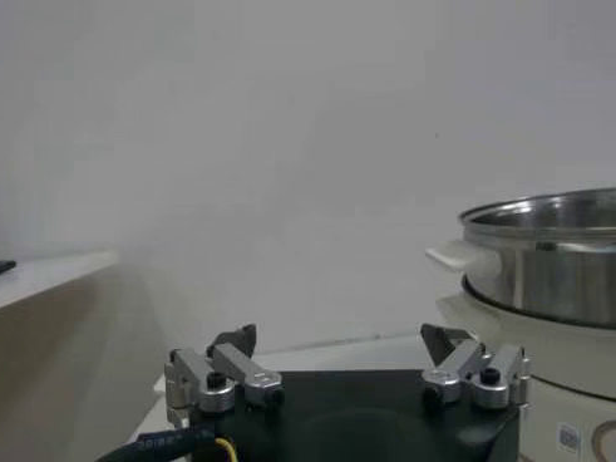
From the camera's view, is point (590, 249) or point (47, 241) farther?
point (47, 241)

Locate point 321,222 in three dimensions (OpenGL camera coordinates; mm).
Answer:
(23, 13, -674)

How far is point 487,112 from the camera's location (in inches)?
25.24

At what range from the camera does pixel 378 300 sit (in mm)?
689

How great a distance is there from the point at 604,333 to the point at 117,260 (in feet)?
2.165

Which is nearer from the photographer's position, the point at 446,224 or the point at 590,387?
the point at 590,387

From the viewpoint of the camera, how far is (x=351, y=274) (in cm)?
68.4

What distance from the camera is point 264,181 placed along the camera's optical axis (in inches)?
26.35

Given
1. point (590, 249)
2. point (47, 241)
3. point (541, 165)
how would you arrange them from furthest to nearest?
point (47, 241) → point (541, 165) → point (590, 249)

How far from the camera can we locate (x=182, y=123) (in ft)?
2.178

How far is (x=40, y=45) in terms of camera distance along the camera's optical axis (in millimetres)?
660

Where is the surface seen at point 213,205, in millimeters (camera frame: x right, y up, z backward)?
(-153, 42, -677)

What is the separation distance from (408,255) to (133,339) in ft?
1.603

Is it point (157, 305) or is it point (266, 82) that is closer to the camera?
point (266, 82)

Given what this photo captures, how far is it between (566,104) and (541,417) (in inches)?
20.19

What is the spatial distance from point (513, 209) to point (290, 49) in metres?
0.406

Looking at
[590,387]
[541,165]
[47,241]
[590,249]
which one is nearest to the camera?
[590,249]

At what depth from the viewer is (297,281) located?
689 millimetres

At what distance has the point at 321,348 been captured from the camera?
0.691 meters

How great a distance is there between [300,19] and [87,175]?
0.423m

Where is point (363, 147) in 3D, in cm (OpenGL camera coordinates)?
(8.8, 13.2, -65.6)

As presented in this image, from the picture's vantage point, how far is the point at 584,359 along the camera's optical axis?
295 mm

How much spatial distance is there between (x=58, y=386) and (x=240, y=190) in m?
0.474
